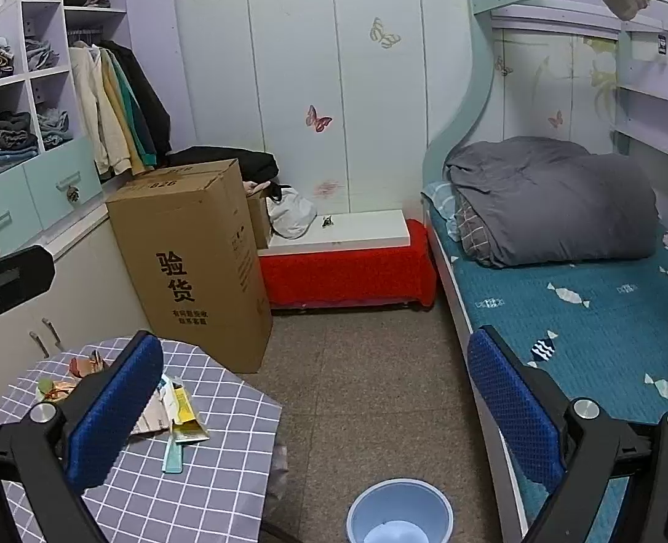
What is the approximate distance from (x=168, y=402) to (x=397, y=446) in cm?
92.9

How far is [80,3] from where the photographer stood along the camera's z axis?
3.500 ft

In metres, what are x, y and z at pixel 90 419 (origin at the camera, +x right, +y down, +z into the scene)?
(-0.054, 0.036, 0.069)

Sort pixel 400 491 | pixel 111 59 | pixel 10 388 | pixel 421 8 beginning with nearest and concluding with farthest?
pixel 10 388 < pixel 400 491 < pixel 111 59 < pixel 421 8

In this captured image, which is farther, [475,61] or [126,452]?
[475,61]

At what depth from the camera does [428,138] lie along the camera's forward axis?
5.596 feet

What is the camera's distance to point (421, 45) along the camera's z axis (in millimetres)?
1471

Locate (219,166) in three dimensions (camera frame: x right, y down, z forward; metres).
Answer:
(-0.431, -0.390, 1.340)

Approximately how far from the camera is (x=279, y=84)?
1.602 metres

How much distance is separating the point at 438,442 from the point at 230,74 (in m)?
1.785

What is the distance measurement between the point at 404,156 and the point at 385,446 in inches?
50.96

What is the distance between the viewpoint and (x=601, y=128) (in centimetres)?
155.4

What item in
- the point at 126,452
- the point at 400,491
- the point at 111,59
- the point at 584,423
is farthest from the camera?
the point at 111,59

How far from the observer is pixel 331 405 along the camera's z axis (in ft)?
4.556

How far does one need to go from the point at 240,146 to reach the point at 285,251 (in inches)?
23.18

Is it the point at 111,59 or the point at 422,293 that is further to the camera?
the point at 422,293

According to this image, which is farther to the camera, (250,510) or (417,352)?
(417,352)

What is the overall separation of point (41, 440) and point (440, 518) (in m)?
0.988

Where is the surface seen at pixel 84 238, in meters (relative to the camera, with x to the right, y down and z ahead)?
(-0.855, -0.091, 1.100)

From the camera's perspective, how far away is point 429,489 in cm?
79.8

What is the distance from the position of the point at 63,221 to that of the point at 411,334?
4.910 feet

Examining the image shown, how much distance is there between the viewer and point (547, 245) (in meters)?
1.181

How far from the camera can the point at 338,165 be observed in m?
1.805
